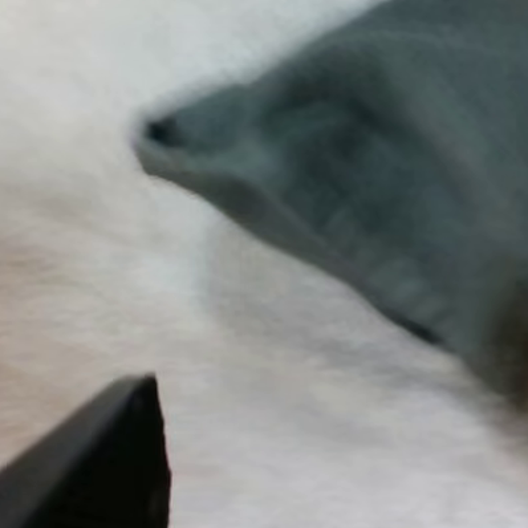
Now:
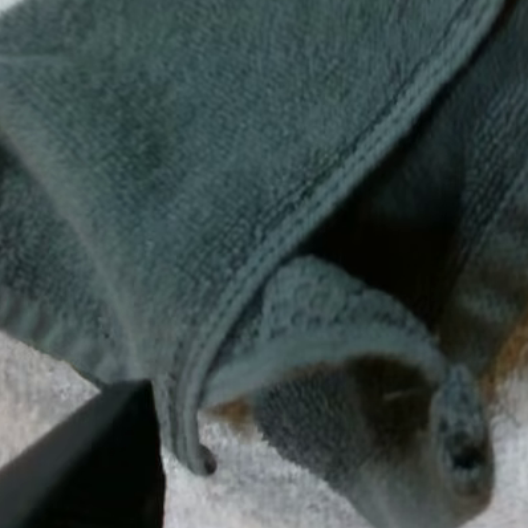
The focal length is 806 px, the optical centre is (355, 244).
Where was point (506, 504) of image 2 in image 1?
out of view
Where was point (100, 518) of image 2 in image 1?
on the gripper
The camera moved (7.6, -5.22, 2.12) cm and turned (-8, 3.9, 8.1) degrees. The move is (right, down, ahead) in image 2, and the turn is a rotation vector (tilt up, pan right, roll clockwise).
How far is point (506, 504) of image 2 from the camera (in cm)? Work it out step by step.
Match in image 1: out of view, so can't triangulate
Depth ≈ 20.1 cm
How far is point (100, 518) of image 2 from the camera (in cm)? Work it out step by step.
Match in image 1: it moves with the camera, so can't triangulate
Depth ≈ 7.2 cm
